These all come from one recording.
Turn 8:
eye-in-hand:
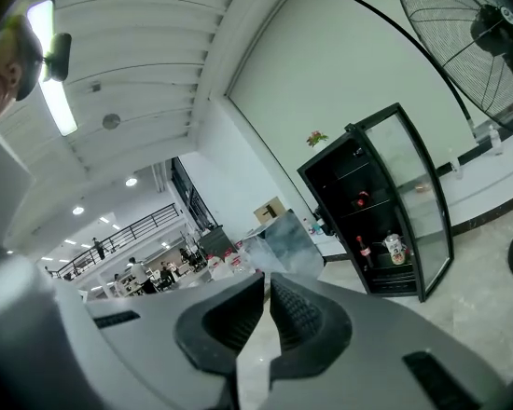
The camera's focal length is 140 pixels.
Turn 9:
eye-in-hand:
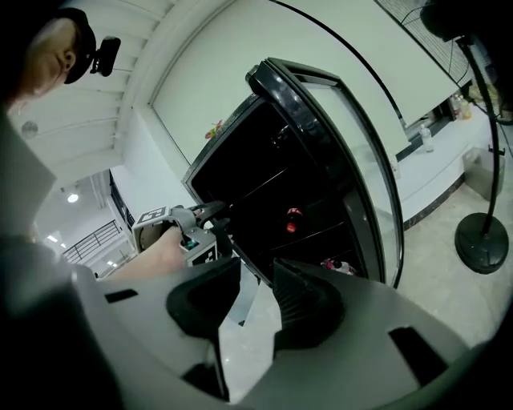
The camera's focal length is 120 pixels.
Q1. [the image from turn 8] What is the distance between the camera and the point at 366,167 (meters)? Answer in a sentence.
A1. The depth at the point at 366,167 is 0.64 meters.

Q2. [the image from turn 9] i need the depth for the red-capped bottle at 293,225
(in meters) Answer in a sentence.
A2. The photo places the red-capped bottle at 293,225 at a depth of 0.39 meters.

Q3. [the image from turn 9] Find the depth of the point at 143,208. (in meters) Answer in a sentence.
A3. From the lens, the point at 143,208 is about 1.56 meters away.

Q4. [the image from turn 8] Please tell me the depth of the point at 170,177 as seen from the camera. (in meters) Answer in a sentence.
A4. The depth at the point at 170,177 is 6.31 meters.

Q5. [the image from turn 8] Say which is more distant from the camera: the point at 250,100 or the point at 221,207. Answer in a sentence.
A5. Given the point at 250,100 and the point at 221,207, the farther one from the lens is the point at 221,207.

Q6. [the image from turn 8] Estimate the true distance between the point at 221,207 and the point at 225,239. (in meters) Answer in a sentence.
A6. Between the point at 221,207 and the point at 225,239, the distance is 0.68 meters.

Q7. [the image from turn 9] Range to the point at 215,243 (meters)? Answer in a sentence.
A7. From the lens, the point at 215,243 is about 0.16 meters away.

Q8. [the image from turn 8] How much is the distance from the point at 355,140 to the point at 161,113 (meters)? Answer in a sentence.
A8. The Euclidean distance from the point at 355,140 to the point at 161,113 measures 2.41 meters.

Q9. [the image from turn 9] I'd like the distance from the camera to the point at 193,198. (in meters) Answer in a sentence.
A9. The estimated depth of the point at 193,198 from the camera is 0.38 meters.

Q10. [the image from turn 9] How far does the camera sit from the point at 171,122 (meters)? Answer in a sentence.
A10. The camera sees the point at 171,122 at a depth of 1.04 meters.

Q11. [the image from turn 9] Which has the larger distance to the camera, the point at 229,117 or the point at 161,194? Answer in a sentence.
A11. When the point at 229,117 and the point at 161,194 are compared by camera distance, the farther is the point at 161,194.

